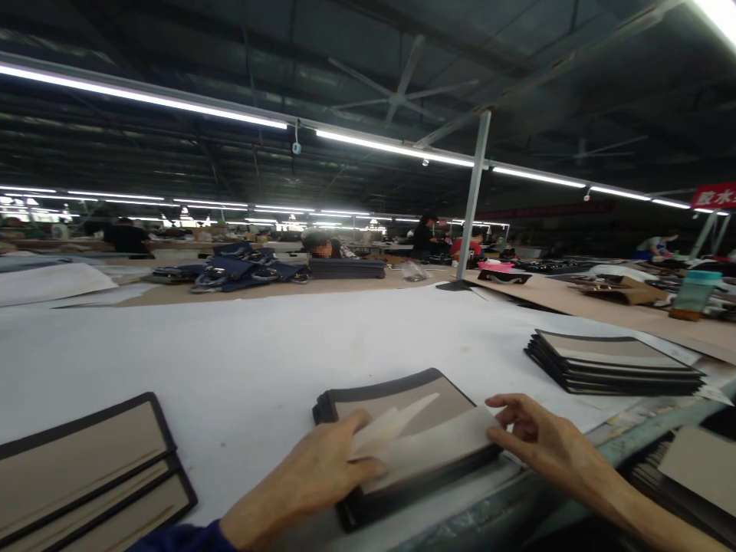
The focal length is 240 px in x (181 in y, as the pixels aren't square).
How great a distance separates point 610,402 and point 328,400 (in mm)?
445

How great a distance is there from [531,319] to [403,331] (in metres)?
0.410

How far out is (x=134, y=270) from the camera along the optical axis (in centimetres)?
122.9

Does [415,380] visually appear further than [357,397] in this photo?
Yes

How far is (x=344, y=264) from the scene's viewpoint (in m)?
1.486

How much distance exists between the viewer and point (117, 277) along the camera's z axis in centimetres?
107.5

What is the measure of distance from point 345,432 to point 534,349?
47.8cm

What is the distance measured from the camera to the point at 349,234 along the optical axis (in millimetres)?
6145

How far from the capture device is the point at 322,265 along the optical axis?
1.479 metres

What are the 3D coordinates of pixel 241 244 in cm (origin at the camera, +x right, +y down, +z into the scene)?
(-69.8, -23.0, 138.3)

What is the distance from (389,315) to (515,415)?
1.631 ft

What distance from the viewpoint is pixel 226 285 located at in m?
1.071

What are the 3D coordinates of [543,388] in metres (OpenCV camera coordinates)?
(0.307, 0.261, 0.393)

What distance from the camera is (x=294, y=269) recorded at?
134.4 centimetres

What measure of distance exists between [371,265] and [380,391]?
47.17 inches

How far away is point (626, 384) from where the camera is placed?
0.357m

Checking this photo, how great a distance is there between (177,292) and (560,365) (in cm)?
127.9

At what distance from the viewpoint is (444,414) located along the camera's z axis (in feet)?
0.964

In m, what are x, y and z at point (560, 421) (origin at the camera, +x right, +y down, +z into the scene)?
(0.187, 0.188, 0.216)
